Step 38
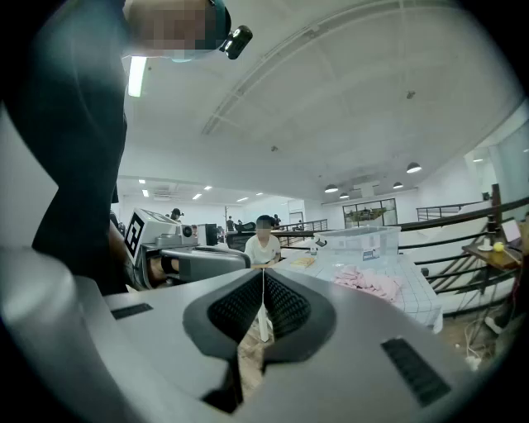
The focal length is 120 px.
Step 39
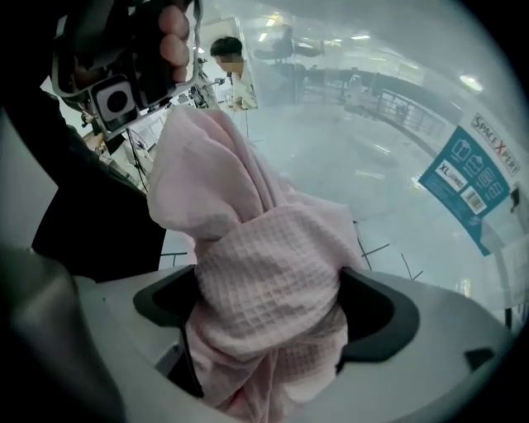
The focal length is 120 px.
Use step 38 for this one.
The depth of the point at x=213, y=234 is 2.2 metres.
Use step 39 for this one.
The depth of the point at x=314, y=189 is 0.2 metres.
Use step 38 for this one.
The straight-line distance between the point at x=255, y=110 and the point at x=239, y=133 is 0.8 metres.
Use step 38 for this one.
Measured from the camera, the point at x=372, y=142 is 3.2 metres away.
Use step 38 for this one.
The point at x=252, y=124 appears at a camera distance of 2.7 metres.
